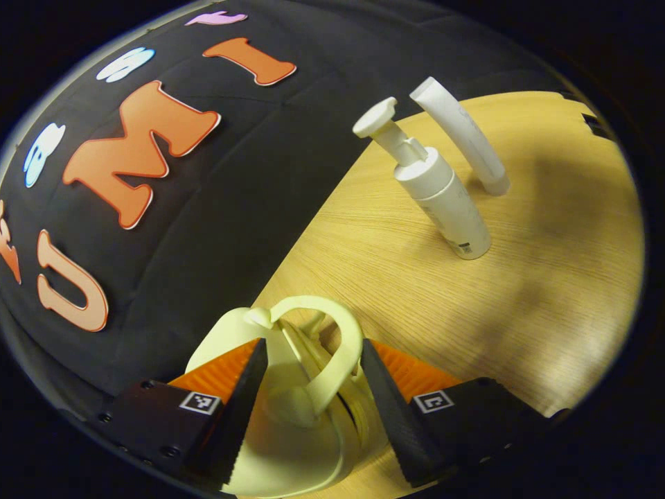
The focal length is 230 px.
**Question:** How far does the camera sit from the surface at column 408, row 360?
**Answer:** 104 mm

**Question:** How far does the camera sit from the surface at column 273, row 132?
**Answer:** 496 mm

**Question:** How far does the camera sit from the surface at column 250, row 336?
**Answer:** 184 mm

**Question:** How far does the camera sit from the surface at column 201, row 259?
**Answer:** 506 mm

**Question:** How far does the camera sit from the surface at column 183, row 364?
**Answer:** 545 mm

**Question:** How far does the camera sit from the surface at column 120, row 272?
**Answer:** 386 mm

